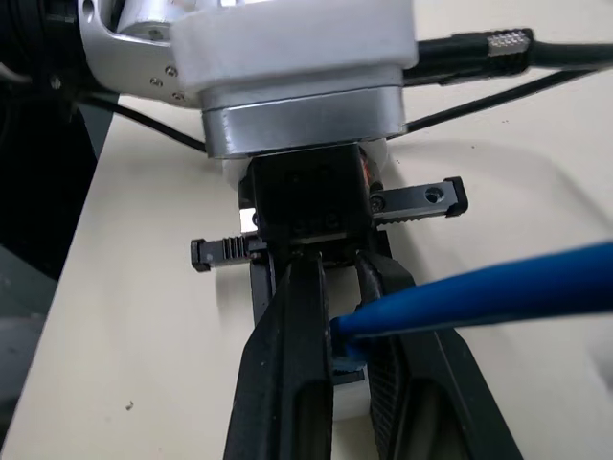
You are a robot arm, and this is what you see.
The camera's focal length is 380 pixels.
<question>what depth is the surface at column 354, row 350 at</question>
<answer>7.6 cm.</answer>
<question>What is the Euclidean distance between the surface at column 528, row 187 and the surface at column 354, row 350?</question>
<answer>16.3 cm.</answer>
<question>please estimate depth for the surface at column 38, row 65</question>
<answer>15.2 cm.</answer>
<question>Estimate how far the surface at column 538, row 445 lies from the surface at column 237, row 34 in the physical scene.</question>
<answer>15.6 cm.</answer>
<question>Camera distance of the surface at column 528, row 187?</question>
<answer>19.1 cm.</answer>
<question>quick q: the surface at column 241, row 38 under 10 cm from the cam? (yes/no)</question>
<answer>Yes.</answer>
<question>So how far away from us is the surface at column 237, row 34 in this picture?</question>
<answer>6.9 cm.</answer>
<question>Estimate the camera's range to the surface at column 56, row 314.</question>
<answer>17.0 cm.</answer>
